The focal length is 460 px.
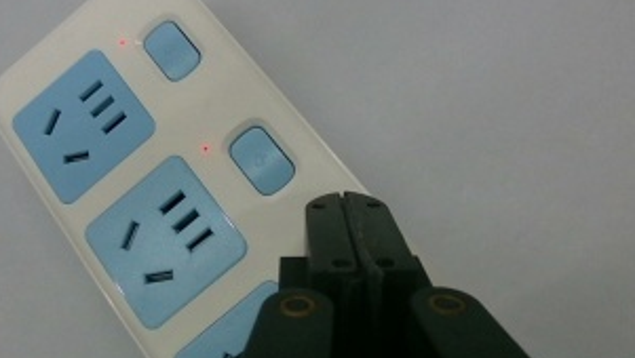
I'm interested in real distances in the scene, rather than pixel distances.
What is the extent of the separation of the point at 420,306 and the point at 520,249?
0.249 feet

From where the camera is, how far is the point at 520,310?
13.0 centimetres

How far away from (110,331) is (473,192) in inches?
4.82

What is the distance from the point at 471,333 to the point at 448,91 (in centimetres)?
9.7

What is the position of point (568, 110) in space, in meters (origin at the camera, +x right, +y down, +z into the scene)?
(0.075, -0.020, 0.140)

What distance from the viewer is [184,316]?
112mm

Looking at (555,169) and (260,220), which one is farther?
(555,169)

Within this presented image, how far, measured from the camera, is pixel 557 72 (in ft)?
0.467

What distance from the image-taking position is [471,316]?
6.8 cm

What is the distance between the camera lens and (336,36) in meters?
0.154

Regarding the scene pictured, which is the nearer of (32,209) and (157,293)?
(157,293)

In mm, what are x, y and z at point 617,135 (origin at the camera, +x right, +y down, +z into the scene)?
(88, -13, 136)

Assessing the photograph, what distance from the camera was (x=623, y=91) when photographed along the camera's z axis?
13.9 cm

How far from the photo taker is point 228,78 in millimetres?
124

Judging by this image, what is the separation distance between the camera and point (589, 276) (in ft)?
0.424

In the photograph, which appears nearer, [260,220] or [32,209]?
[260,220]

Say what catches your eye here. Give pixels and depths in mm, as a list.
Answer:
- white power strip (163, 177): 120 mm
